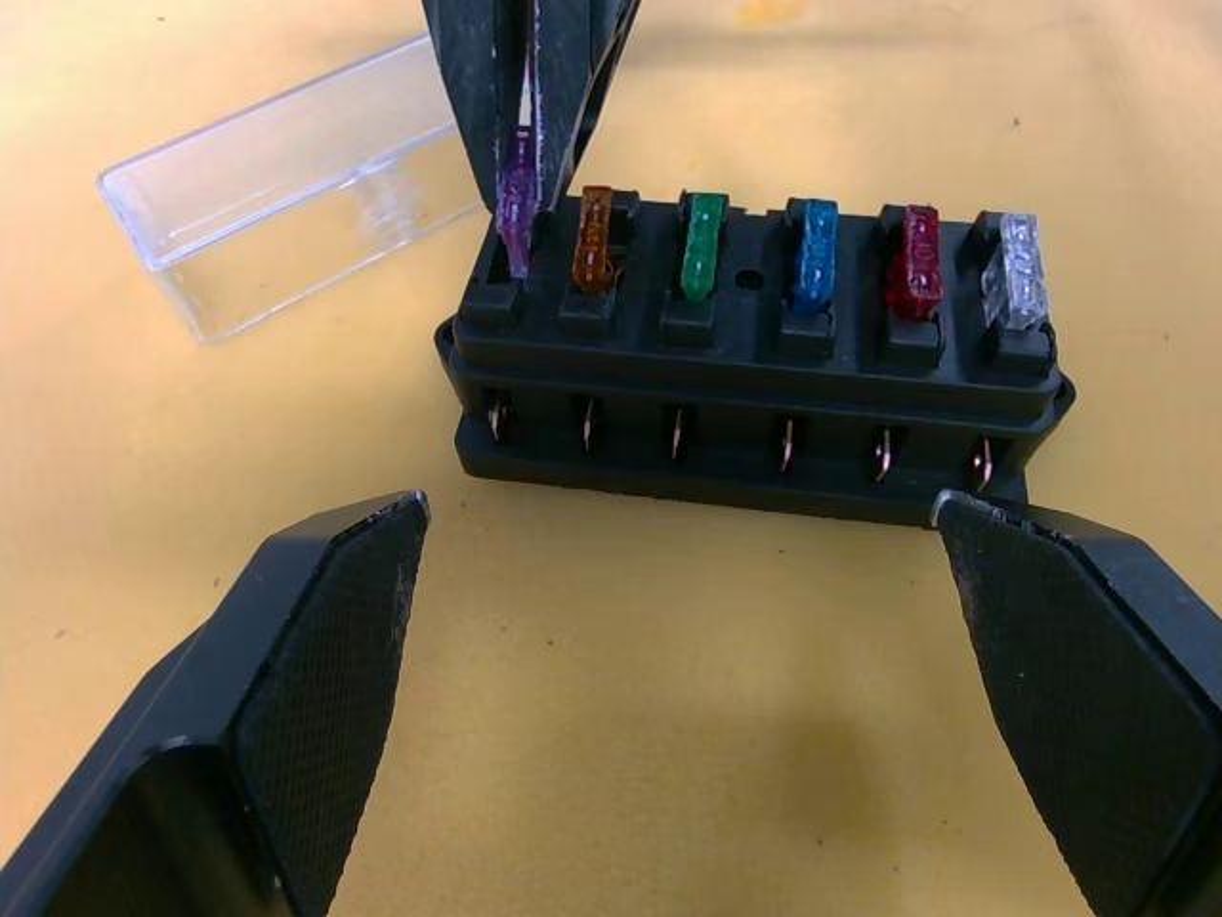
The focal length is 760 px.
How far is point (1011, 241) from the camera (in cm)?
10.9
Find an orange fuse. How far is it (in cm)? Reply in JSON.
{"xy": [592, 266], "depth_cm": 11.3}
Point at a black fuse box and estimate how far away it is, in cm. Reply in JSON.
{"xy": [846, 411], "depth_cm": 11.1}
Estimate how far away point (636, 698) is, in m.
0.111
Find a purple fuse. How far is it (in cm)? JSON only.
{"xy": [520, 180], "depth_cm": 10.6}
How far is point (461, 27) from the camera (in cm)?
9.9
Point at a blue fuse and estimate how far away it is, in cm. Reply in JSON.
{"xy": [816, 253], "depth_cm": 11.0}
